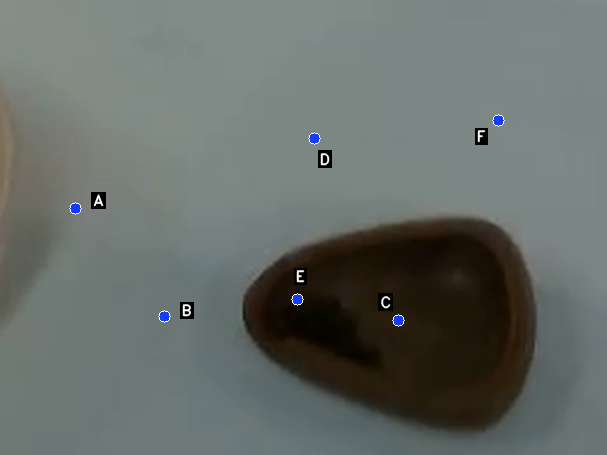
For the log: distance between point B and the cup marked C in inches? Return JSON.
{"result_in": 3.2}
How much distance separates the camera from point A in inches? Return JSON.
{"result_in": 20.5}
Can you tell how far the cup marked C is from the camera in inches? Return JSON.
{"result_in": 19.1}
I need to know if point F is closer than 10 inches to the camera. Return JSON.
{"result": false}
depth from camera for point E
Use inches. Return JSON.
{"result_in": 19.1}
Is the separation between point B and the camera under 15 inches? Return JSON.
{"result": false}
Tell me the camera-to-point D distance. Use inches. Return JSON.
{"result_in": 21.1}
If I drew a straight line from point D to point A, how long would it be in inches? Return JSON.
{"result_in": 3.7}
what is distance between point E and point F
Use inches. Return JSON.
{"result_in": 4.4}
